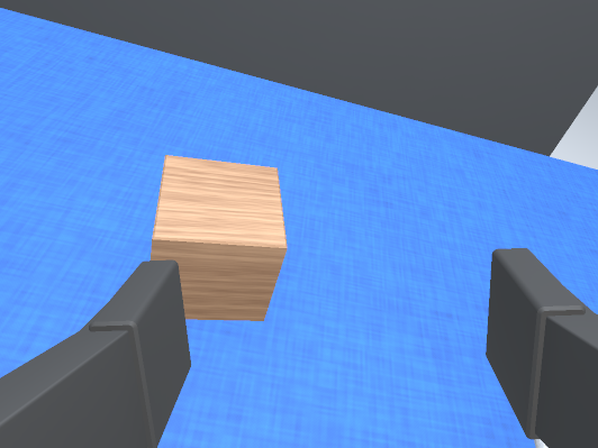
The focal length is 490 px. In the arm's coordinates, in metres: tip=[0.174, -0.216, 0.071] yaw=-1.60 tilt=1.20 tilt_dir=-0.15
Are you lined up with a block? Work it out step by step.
Block: pixel (220, 236)
Spot straight below the gripper: (273, 446)
Error right in the picture ≈ -0.028 m
Error up in the picture ≈ 0.042 m
Picture right, in the arm's axes = (cos(yaw), sin(yaw)) = (cos(-1.60), sin(-1.60)) = (-0.029, -1.000)
Picture up, in the arm's axes = (-sin(yaw), cos(yaw)) = (1.000, -0.029)
Move = error right × picture right + error up × picture up = -0.028 × (-0.029, -1.000) + 0.042 × (1.000, -0.029) = (0.043, 0.027) m
New position = tip + move = (0.174, -0.216) + (0.043, 0.027) = (0.217, -0.189) m
Length of the move = √(0.043² + 0.027²) = 0.051 m
Lined up (within 0.02 m)? 0.051 ≥ 0.02, so no
